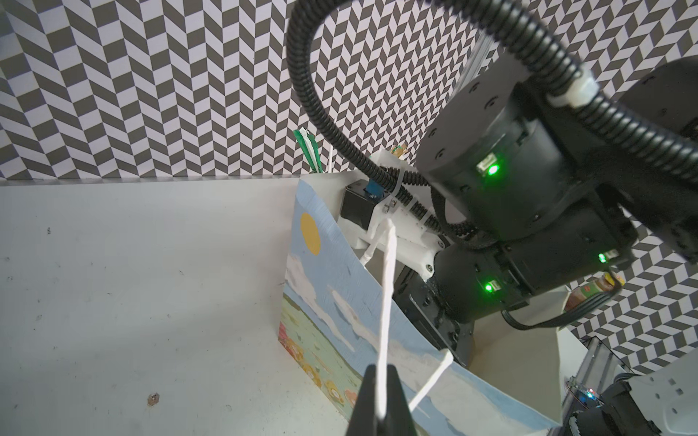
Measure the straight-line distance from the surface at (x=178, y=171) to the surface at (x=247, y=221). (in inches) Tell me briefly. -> Estimated: 7.0 inches.
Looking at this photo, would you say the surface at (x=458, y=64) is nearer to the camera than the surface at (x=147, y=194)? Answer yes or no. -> No.
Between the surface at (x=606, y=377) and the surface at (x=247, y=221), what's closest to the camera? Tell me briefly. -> Going with the surface at (x=247, y=221).
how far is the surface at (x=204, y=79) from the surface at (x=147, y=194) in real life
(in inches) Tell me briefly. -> Estimated: 8.7 inches.
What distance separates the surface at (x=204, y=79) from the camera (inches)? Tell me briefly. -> Maybe 17.0 inches.
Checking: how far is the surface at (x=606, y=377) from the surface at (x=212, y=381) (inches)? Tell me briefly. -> Straight line: 31.3 inches.
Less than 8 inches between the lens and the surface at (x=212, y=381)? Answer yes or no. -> No.
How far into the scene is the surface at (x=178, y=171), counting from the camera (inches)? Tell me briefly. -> It's about 19.6 inches away.
